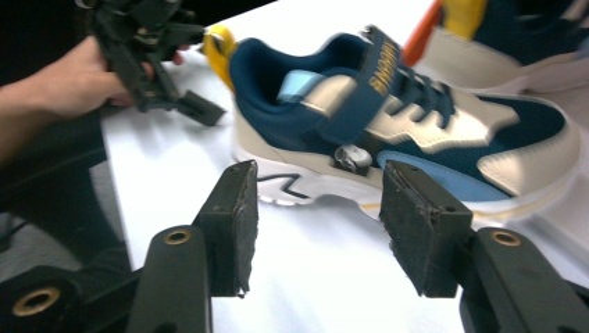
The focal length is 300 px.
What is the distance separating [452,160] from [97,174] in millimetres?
403

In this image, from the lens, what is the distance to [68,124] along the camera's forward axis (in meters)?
0.35

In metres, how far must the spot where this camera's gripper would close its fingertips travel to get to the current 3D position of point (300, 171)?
0.07

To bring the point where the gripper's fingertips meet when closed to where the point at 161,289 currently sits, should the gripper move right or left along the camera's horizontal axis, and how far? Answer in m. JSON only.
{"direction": "left", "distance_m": 0.032}

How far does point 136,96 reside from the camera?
0.810ft

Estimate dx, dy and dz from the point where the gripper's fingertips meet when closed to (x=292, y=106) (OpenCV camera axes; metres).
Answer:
(-0.010, -0.039, 0.050)

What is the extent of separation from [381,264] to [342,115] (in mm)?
102

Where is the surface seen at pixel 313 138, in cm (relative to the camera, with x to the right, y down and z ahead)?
(1.1, -1.5, 16.7)

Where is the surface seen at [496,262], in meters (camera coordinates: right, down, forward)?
(0.040, 0.019, 0.059)

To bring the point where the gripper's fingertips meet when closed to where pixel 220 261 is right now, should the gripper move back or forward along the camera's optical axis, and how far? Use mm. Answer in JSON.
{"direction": "back", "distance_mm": 39}

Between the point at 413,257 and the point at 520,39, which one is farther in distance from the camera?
the point at 520,39

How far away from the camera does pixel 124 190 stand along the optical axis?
0.26 meters

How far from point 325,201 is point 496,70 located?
0.15 meters

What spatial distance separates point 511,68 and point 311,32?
0.24 meters

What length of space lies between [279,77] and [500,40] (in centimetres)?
15.1

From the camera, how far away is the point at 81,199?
1.338 ft

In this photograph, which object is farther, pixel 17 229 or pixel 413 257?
pixel 17 229

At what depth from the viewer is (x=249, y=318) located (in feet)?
0.59

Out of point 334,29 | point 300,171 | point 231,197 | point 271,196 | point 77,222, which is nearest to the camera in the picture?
point 231,197

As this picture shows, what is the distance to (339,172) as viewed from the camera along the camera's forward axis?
176 mm

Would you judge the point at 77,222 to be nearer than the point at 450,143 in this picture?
No

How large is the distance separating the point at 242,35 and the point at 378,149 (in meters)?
0.31

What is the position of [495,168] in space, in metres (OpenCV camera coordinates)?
(0.112, 0.001, 0.167)

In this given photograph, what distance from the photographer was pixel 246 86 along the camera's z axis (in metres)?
0.17

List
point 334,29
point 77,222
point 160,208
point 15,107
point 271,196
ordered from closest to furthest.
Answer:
point 271,196 → point 160,208 → point 15,107 → point 334,29 → point 77,222

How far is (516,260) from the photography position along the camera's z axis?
0.196 feet

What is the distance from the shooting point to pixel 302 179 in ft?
0.63
